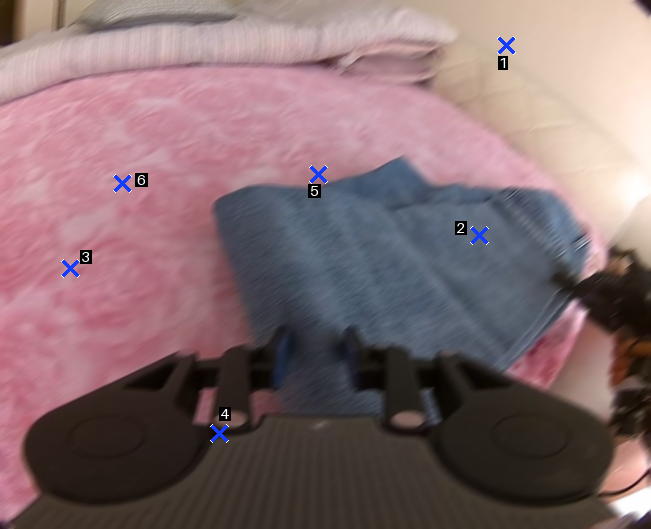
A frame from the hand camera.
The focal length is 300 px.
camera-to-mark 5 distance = 379 millimeters
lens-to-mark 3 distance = 185 millimeters
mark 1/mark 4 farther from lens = mark 1
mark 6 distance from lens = 270 millimeters
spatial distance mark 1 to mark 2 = 1171 millimeters
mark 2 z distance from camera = 318 millimeters
